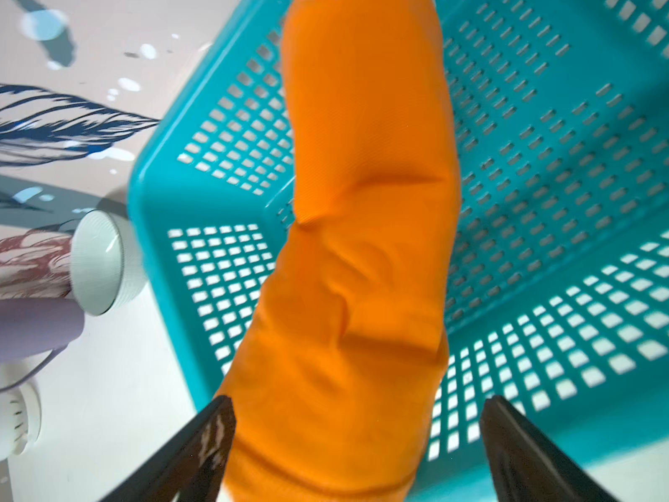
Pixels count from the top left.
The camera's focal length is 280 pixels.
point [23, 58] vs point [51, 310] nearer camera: point [23, 58]
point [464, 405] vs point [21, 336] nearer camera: point [464, 405]
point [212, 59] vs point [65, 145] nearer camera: point [212, 59]
